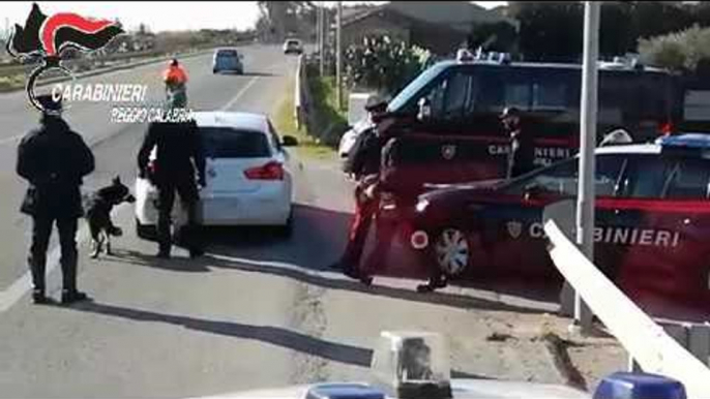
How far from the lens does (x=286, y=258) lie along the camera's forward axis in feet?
46.5

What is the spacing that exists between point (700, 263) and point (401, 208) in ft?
9.02

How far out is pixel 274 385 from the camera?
836 centimetres

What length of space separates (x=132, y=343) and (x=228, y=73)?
26.2 meters

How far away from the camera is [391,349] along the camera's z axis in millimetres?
3301

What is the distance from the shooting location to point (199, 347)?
962 centimetres

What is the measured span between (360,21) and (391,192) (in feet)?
176

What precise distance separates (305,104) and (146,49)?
486 inches

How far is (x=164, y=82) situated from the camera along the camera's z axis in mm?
16125

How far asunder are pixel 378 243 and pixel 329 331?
268 cm

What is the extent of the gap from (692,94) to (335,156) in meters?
10.8

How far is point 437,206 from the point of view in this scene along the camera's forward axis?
40.5 ft

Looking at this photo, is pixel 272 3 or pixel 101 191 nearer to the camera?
pixel 101 191

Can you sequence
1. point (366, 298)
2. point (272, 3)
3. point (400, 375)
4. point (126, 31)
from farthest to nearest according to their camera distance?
point (272, 3), point (126, 31), point (366, 298), point (400, 375)

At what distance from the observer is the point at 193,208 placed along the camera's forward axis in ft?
46.3

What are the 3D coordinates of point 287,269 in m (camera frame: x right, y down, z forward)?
(-0.66, 0.68, 13.47)

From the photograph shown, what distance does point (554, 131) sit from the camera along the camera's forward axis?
19062 millimetres

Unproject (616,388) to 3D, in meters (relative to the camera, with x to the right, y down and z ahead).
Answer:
(0.57, 0.41, 3.04)

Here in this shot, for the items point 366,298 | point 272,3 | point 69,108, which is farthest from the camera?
point 272,3

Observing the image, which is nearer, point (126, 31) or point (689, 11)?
point (126, 31)

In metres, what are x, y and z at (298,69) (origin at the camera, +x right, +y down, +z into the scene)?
(-1.80, -4.14, 44.22)

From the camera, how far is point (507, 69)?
1902cm

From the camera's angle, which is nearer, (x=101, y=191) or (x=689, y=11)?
(x=101, y=191)
